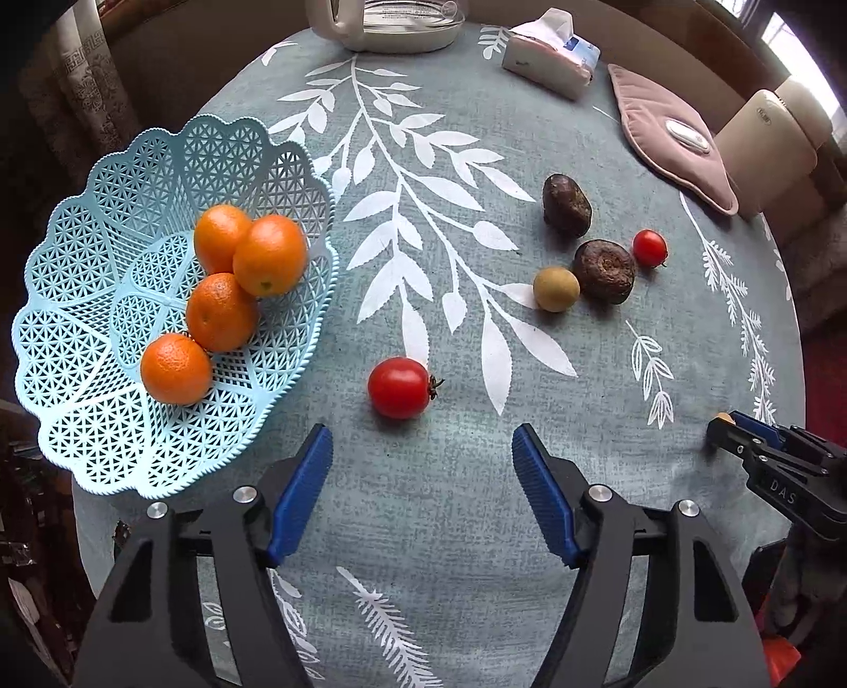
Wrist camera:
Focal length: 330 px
Query: Please report the distance between the lens and the small tan fruit at (556,288). Don't use digits.
Result: Sixteen centimetres.
Query: For a two-finger grasp, how wide is the red tomato at (399,388)? Don't use digits.
Result: Three centimetres.
Query: Nearer to camera: the red tomato at (399,388), or the small tomato at (649,248)?
Result: The red tomato.
